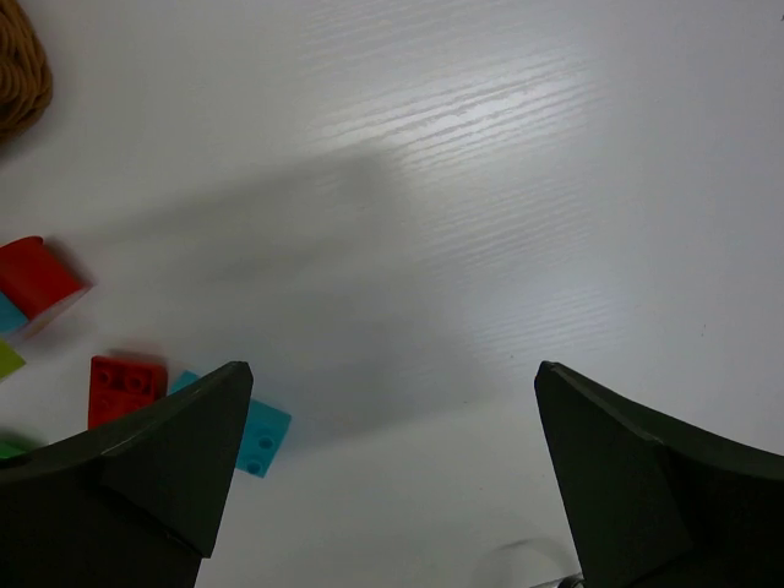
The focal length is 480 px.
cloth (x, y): can't see any cloth
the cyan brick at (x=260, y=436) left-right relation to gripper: left
